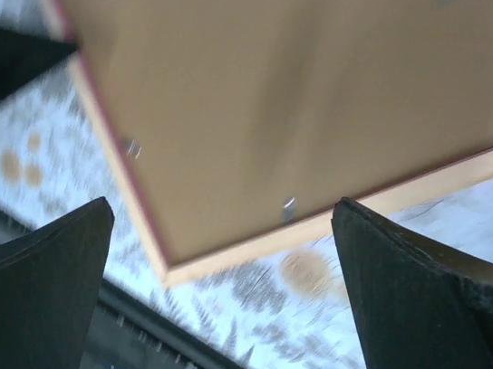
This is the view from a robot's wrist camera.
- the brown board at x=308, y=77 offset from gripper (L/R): right by 6.2 cm
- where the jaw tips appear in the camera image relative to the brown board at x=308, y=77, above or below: below
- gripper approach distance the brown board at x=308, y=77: 14.4 cm
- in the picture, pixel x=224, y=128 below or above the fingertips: above
